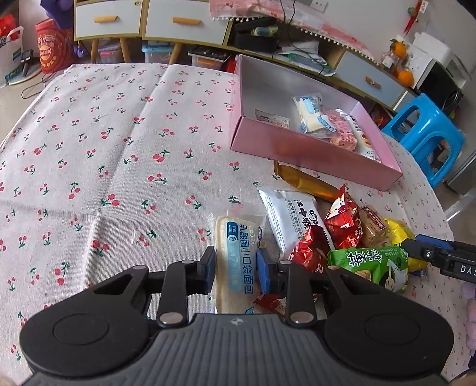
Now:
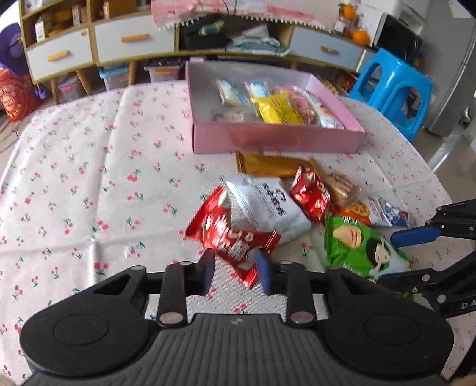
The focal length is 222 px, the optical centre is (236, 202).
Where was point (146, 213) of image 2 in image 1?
[166, 199]
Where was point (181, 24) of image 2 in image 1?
[235, 19]
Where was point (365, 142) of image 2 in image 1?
[396, 182]
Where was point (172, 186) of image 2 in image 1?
[201, 179]
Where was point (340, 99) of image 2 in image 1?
[381, 133]
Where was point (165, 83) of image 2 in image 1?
[212, 71]
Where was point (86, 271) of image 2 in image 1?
[83, 247]
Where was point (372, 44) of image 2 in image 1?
[414, 87]
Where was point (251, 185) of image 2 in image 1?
[285, 200]
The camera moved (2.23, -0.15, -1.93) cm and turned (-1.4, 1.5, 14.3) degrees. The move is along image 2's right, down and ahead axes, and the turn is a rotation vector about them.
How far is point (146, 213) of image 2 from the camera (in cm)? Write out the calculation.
Match in image 1: (166, 199)
Lens distortion: too large to triangulate
Depth by eye ≈ 19.8 cm
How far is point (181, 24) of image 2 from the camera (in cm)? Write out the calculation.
Match in image 1: (235, 19)
Lens distortion: too large to triangulate
Depth by eye ≈ 68.5 cm
